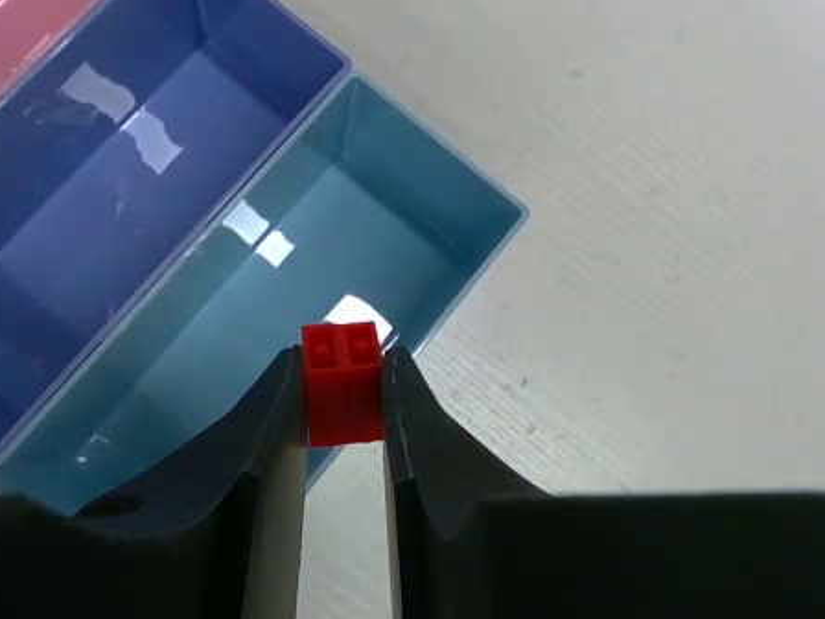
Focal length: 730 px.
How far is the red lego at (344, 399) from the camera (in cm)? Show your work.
Actual size ≈ 2.3 cm
Edges: (341, 325), (346, 443)
Size in pixels = √((346 − 341)² + (443 − 325)²) = 118 px
Distance = focal length × actual size ÷ size in pixels = 730 × 2.3 ÷ 118 = 14.2 cm
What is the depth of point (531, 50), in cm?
32.0
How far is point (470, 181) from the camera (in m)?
0.236
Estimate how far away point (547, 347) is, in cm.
29.6
